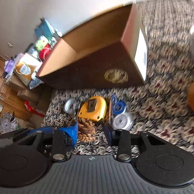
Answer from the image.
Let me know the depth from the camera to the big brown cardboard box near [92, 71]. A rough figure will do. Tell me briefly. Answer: Maybe 19cm.
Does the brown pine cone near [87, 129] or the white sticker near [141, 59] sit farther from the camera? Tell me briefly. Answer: The brown pine cone is more distant.
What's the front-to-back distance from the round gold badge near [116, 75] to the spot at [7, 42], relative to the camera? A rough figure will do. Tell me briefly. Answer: 94cm, approximately.
